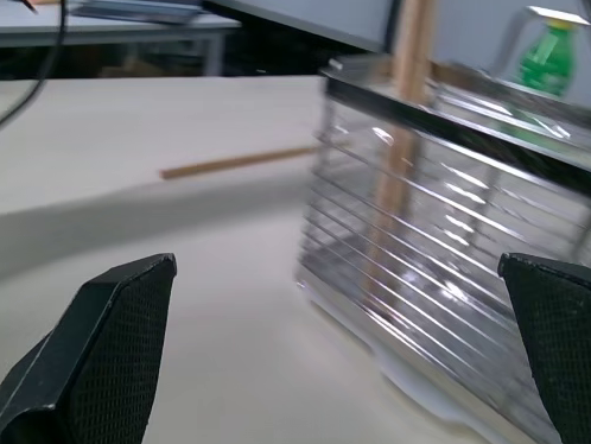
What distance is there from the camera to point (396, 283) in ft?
0.831

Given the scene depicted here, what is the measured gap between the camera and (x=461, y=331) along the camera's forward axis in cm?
23.8

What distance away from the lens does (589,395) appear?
73 mm

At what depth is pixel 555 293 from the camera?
0.084m

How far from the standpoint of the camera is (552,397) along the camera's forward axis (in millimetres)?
83

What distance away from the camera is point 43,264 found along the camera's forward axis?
0.311 metres

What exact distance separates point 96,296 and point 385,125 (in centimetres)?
16.4

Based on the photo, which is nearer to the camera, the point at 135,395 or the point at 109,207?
the point at 135,395

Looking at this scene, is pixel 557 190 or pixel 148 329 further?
pixel 557 190

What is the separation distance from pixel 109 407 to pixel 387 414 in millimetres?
214

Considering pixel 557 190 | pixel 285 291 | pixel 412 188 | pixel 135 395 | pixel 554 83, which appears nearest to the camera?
pixel 135 395

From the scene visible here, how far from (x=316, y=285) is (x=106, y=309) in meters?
0.230

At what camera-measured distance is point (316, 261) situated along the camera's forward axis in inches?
11.43

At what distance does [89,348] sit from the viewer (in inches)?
2.39

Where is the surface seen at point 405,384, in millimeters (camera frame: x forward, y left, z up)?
(251, -59, -87)

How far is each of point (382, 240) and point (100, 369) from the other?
0.203 m

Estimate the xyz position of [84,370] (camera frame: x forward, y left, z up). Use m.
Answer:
(0.058, 0.027, -0.019)

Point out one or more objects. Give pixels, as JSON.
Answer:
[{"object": "basket", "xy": [462, 230]}]
